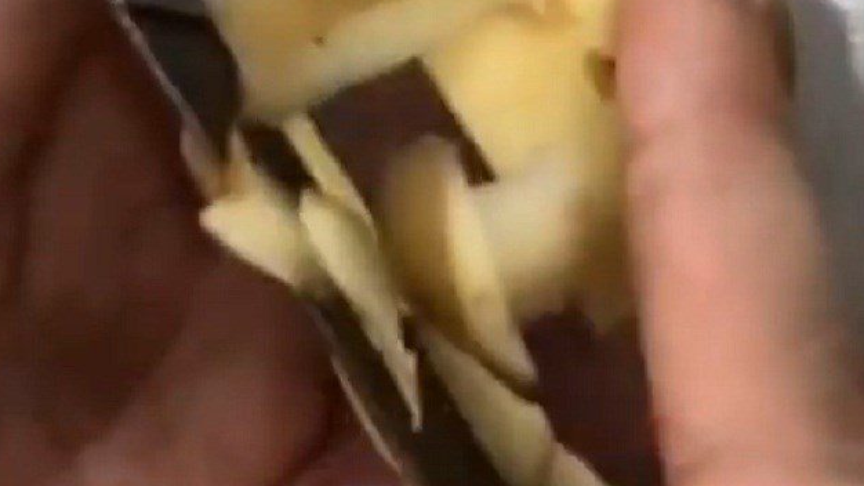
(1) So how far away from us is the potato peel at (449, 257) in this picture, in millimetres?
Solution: 349
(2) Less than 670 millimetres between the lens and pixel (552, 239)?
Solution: Yes.
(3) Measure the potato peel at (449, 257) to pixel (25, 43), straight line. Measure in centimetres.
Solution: 8.5
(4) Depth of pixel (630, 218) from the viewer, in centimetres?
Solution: 35.1
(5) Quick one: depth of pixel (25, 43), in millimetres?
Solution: 406
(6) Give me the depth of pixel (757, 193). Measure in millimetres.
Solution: 347
